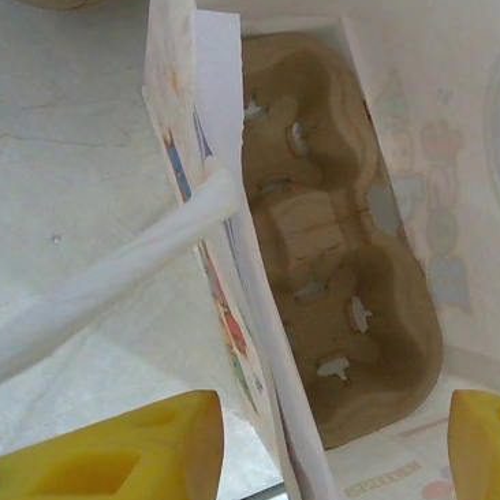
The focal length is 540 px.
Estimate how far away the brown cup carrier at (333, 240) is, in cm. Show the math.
Actual size ≈ 21.8 cm
Endpoints: (266, 37), (394, 422)
Size in the image = √((394 - 266)² + (422 - 37)²) = 406 px
Depth = focal length · actual size / size in the image = 540 · 21.8 / 406 = 29.0 cm
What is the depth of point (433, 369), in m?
0.292
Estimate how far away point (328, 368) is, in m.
0.315
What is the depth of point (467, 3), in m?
0.218
